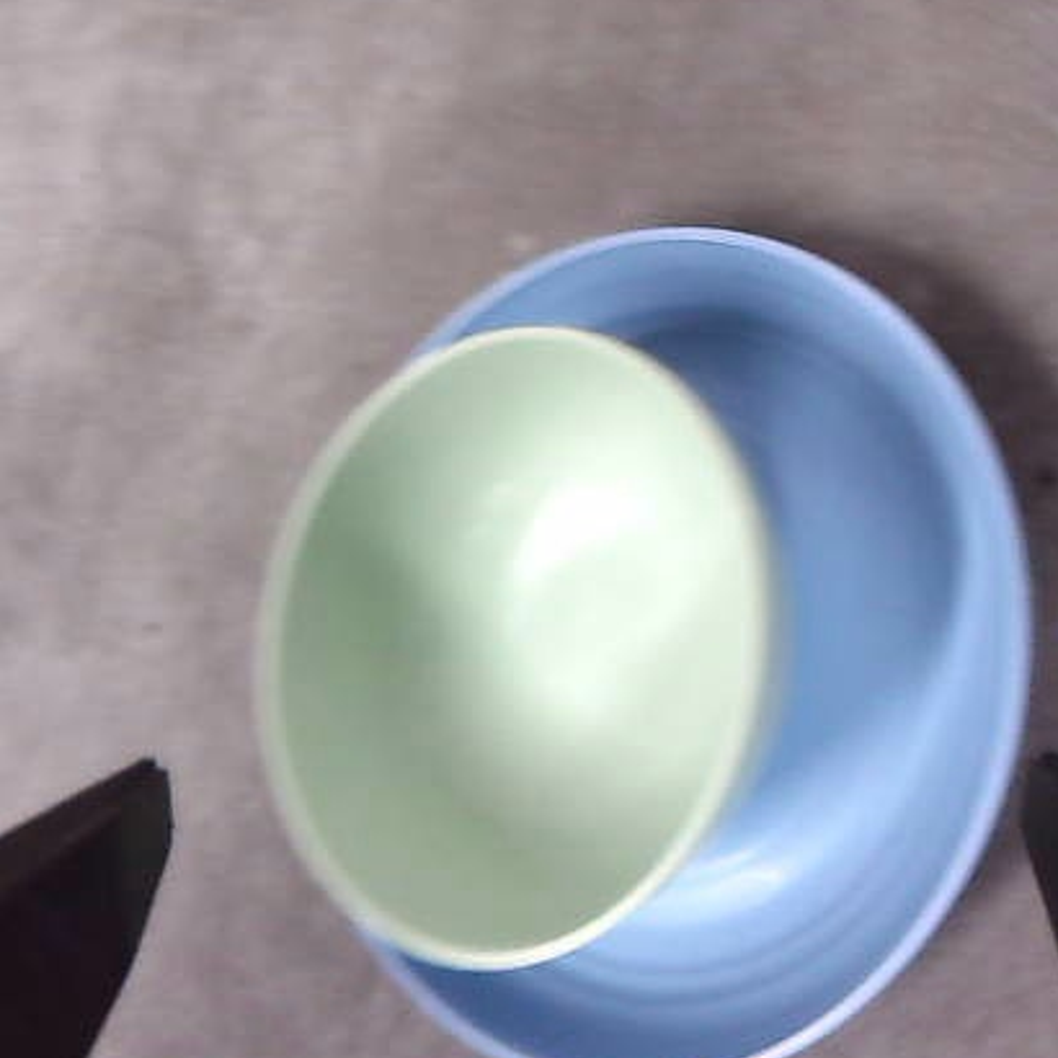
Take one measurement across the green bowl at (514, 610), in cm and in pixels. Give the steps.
Physical span ≈ 14.0 cm
Opposite edges: (514, 331), (514, 966)
Span in pixels = 966 - 331 = 635 px
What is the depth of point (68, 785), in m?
0.42
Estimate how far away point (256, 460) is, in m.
0.40
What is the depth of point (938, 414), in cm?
24.9
